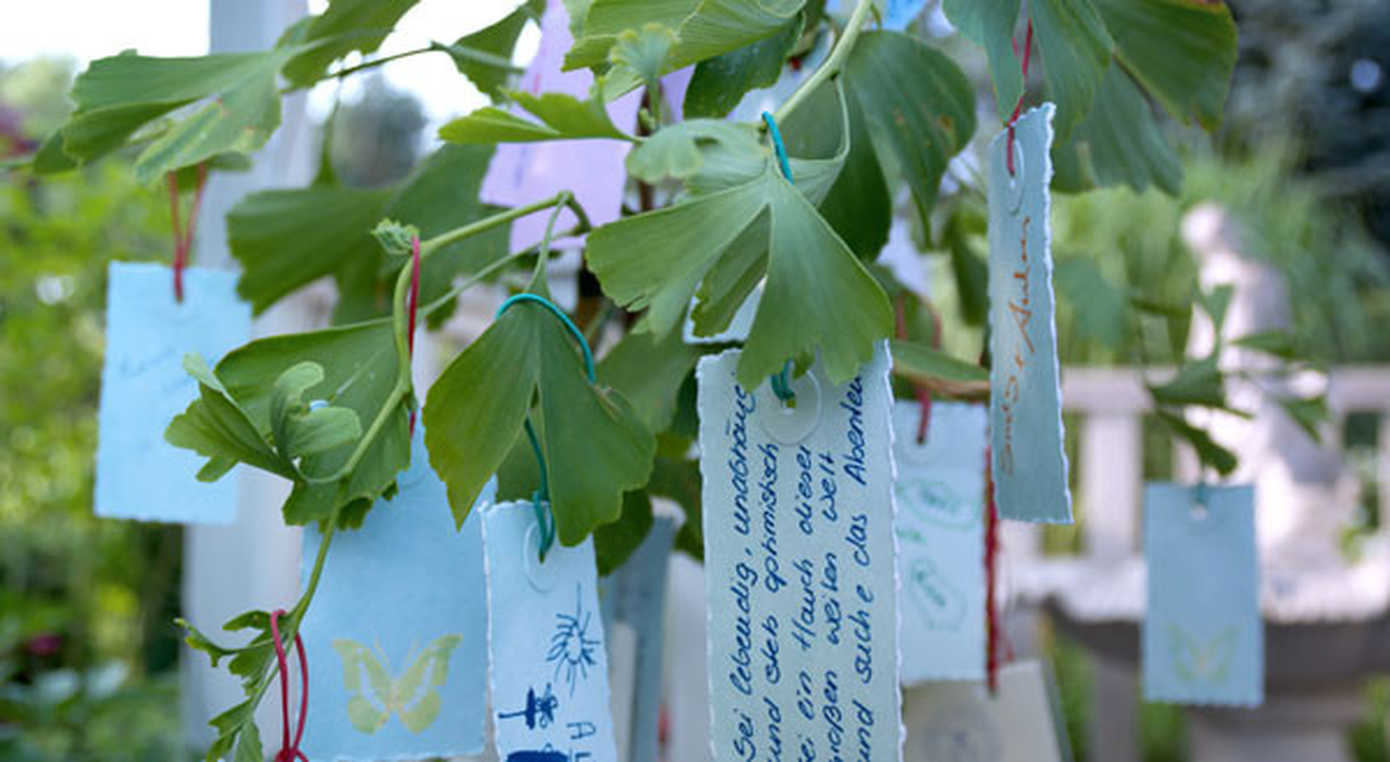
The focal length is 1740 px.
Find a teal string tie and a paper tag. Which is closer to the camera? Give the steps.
Teal string tie: pixel (786, 167), depth ≈ 37.4 cm
Paper tag: pixel (1022, 332), depth ≈ 41.4 cm
Comparison: 37.4 < 41.4
Answer: teal string tie
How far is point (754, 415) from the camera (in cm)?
40.7
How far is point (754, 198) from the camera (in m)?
0.361
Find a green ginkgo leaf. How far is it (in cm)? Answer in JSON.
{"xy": [749, 253], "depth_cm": 37.4}
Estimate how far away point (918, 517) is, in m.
0.539
